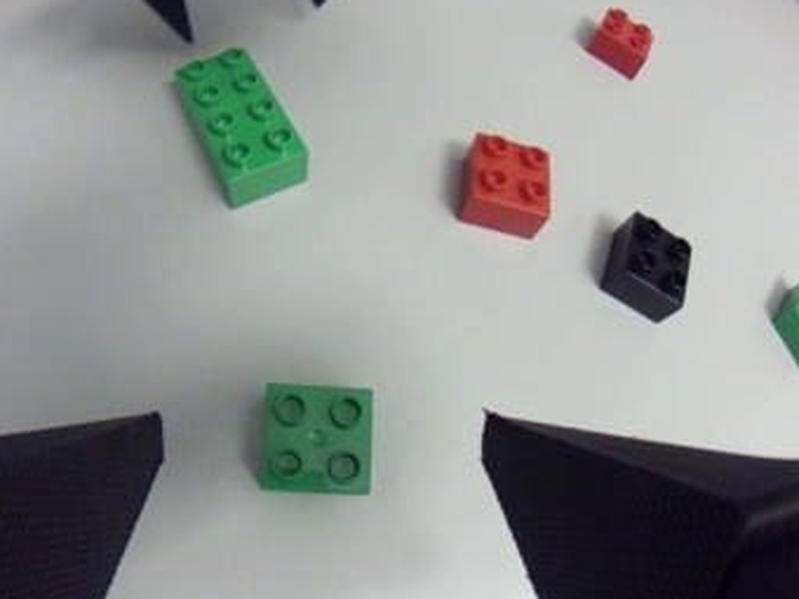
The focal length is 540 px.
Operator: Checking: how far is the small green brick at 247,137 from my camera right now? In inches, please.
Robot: Around 7.3 inches.
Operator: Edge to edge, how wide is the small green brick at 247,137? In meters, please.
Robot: 0.031 meters wide.
